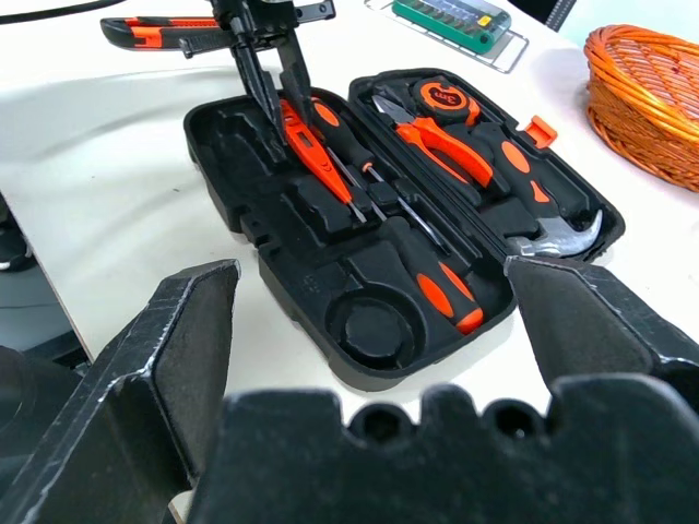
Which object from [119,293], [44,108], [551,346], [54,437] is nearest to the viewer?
[54,437]

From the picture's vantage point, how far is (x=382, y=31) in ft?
1.75

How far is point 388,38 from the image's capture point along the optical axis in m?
0.52

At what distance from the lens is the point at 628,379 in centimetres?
6.1

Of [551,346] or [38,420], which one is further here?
[38,420]

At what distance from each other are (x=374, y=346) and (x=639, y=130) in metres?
0.37

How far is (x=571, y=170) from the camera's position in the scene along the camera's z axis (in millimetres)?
369

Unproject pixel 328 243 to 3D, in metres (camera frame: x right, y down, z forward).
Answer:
(-0.010, -0.011, 0.283)

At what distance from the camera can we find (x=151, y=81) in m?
0.36

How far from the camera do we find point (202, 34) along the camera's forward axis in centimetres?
28.9

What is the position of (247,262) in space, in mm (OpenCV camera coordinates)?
(-61, 1, 274)

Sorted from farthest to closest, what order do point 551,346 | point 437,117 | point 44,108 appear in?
point 437,117
point 44,108
point 551,346

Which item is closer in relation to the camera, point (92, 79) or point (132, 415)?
point (132, 415)

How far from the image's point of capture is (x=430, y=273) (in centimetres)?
27.1

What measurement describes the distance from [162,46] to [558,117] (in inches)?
16.89

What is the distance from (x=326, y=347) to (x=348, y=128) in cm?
19.0

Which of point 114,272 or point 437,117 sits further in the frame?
point 437,117

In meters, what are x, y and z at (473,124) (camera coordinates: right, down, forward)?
(0.119, -0.125, 0.398)

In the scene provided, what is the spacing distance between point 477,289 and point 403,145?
0.13 m

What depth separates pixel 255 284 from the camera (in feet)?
0.87

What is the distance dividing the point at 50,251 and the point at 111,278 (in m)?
0.04

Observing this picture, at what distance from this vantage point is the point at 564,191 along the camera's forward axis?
362 millimetres

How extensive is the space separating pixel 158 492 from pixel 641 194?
502 mm
